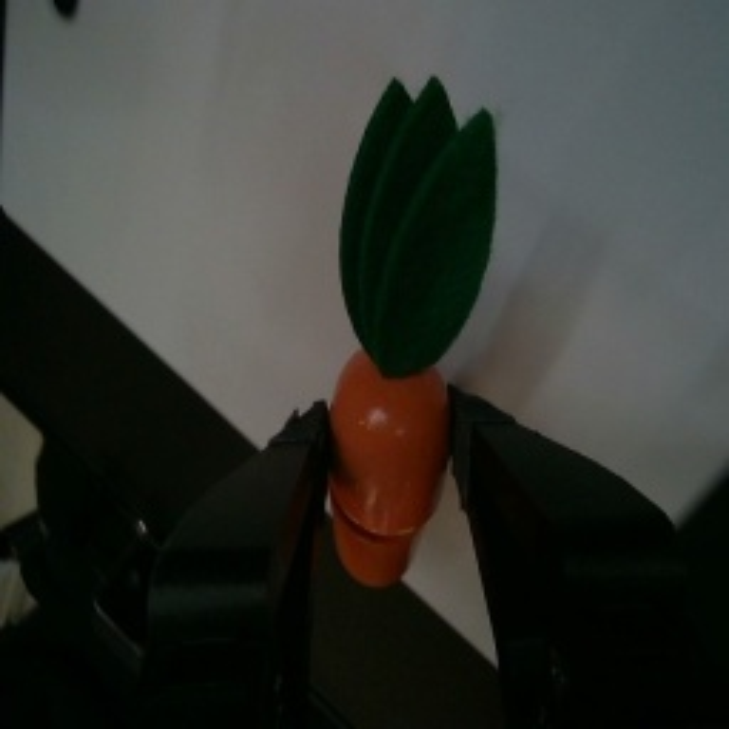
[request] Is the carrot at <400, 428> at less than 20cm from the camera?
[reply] Yep.
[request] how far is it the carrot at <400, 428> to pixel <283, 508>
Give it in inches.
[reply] 1.6in.
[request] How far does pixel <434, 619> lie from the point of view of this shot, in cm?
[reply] 22.7cm.
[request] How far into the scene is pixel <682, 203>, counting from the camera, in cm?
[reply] 14.7cm.
